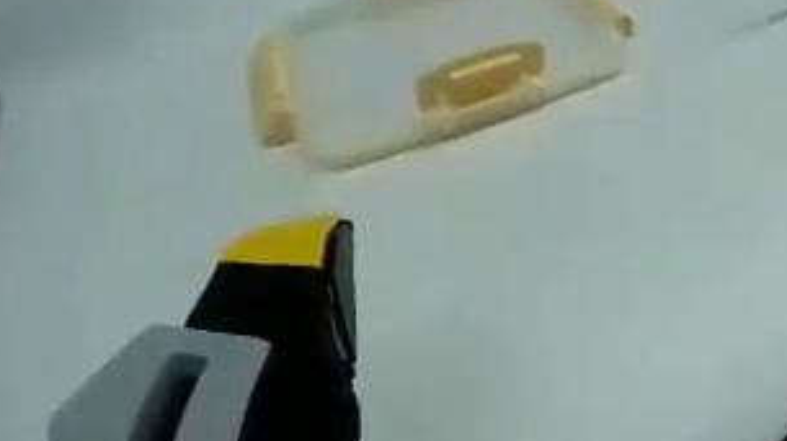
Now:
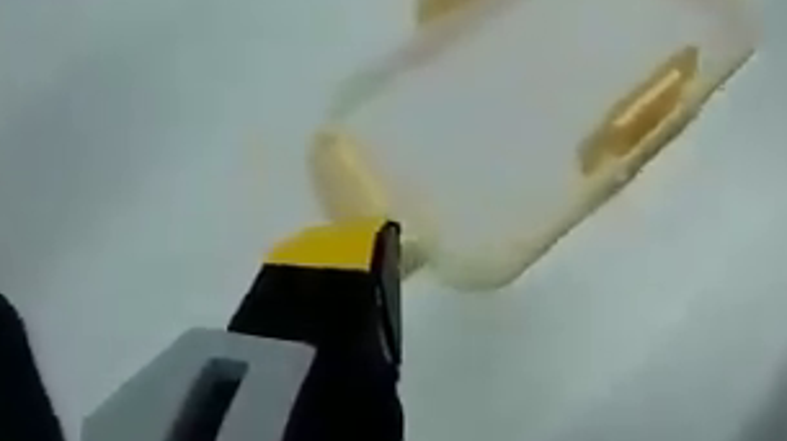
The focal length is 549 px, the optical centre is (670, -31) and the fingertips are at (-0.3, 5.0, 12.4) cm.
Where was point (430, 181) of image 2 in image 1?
[323, 95]
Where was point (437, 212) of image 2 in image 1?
[318, 113]
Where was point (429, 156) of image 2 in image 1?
[332, 76]
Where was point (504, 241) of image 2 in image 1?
[352, 145]
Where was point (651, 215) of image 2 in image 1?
[474, 163]
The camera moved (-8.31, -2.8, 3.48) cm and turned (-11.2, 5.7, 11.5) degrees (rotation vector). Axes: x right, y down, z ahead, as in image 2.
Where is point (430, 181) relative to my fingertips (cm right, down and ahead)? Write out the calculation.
Match in image 1: (323, 95)
Lens distortion: too large to triangulate
Depth by eye ≈ 17.4 cm
Right of the camera ≈ -8.7 cm
Down from the camera ≈ 7.7 cm
From the fingertips = (right, down, depth) - fingertips = (-8.7, 7.7, 17.4) - (-0.3, 5.0, 12.4) = (-8.4, 2.7, 5.0) cm
Is that point where the fingertips would close? no
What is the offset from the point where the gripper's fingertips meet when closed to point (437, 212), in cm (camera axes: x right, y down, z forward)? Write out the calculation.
Match in image 1: (318, 113)
Lens distortion: too large to triangulate
Depth by eye ≈ 16.5 cm
Right of the camera ≈ -8.1 cm
Down from the camera ≈ 8.5 cm
From the fingertips = (right, down, depth) - fingertips = (-8.1, 8.5, 16.5) - (-0.3, 5.0, 12.4) = (-7.8, 3.5, 4.1) cm
Is that point where the fingertips would close? no
